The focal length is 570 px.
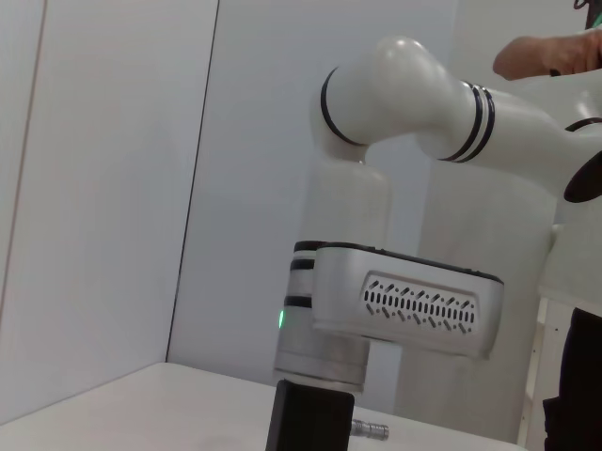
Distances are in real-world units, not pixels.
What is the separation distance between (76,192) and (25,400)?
238mm

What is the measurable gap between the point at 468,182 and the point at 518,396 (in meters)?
0.63

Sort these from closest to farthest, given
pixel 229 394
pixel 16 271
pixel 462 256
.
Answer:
pixel 16 271 → pixel 229 394 → pixel 462 256

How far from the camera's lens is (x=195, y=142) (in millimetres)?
935

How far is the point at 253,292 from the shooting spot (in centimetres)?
91.9

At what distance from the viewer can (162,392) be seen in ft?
2.59

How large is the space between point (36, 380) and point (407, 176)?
1.908ft

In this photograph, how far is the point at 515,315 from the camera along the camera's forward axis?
164.9 centimetres

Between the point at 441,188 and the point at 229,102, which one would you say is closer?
the point at 229,102

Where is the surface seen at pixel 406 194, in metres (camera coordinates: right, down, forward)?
(0.174, -0.052, 0.889)

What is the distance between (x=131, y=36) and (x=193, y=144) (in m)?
0.23

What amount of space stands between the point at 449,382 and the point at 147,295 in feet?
3.66

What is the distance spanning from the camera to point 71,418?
657mm

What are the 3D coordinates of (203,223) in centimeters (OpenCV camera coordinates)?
(-14.9, -0.9, 93.6)

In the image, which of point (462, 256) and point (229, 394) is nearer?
point (229, 394)

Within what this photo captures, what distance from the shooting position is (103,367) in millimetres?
771

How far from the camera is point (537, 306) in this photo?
165.0cm

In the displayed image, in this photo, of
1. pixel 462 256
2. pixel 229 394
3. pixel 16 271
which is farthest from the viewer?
pixel 462 256

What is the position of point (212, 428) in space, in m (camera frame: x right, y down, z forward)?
(-0.099, 0.241, 0.690)

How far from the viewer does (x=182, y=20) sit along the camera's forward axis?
0.85 m

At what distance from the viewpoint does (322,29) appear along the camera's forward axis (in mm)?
925

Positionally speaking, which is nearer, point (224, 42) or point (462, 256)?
point (224, 42)

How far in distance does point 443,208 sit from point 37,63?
1.32 metres
